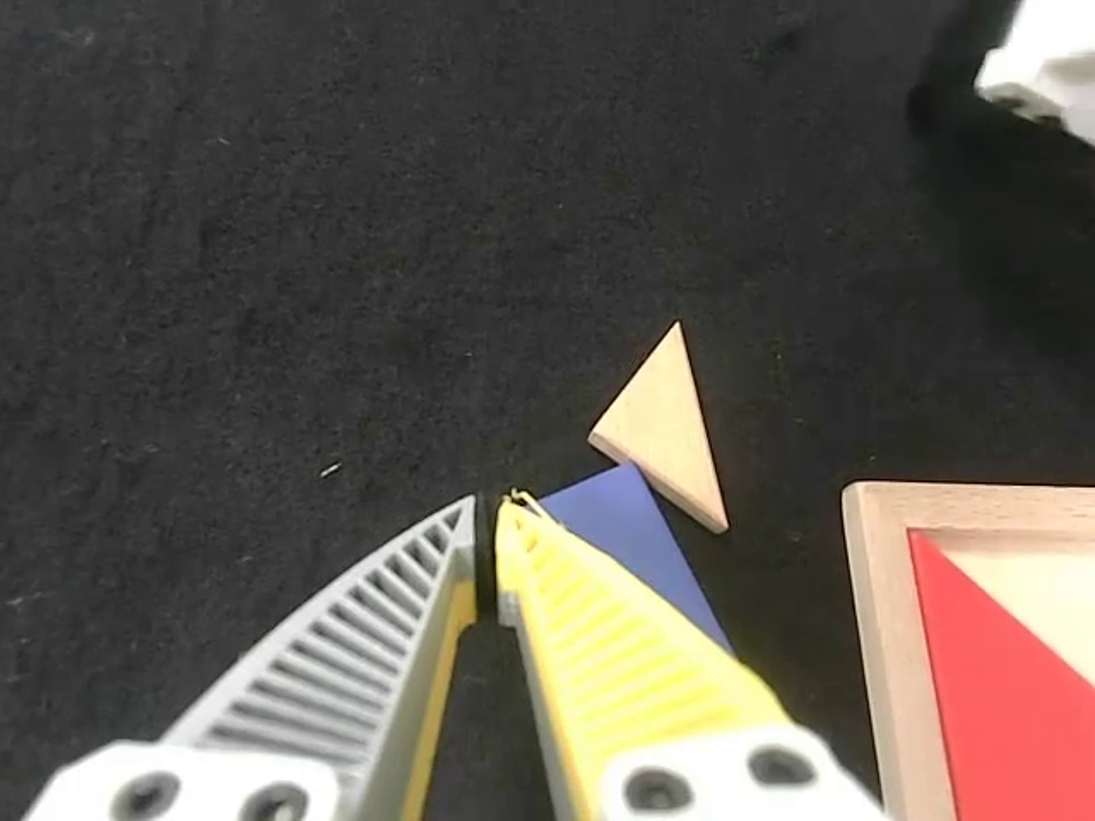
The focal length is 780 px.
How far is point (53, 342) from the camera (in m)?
0.174
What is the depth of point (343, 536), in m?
0.162
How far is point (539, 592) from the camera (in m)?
0.111
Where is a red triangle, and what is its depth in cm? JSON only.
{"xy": [1008, 676], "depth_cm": 15.4}
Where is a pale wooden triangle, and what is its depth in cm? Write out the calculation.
Position in the image: (666, 428)
Edge pixels: (600, 450), (705, 426)
Size in the image = sqrt((705 - 600)**2 + (450 - 426)**2) = 108 px
Physical size ~ 2.4 cm
Depth = focal length * physical size / size in the image = 780 * 2.4 / 108 = 17.3 cm
